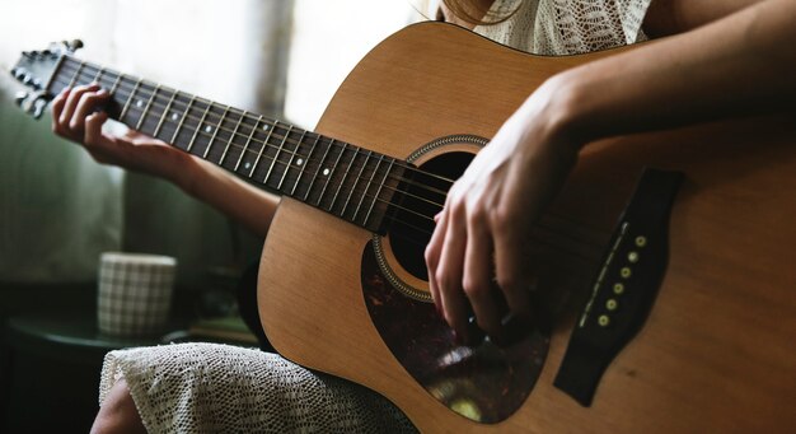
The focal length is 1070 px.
closer one (the guitar bridge, the checkered mug) ... the guitar bridge
farther object (the guitar fretboard | the surface at (717, 144)) ... the guitar fretboard
sensor-to-surface at (626, 323) distance ... 0.73 meters
